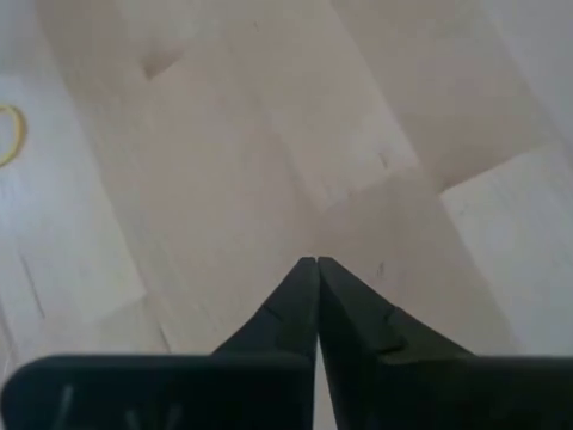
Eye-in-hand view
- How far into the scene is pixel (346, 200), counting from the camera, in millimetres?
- ~162 mm.
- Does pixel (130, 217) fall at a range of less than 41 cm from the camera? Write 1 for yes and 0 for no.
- 1
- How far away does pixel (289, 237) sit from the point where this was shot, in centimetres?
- ~17 cm.
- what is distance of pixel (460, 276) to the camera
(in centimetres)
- ~15 cm.
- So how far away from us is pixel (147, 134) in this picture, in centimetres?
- ~19 cm.
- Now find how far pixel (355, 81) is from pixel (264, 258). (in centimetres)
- ~8 cm.
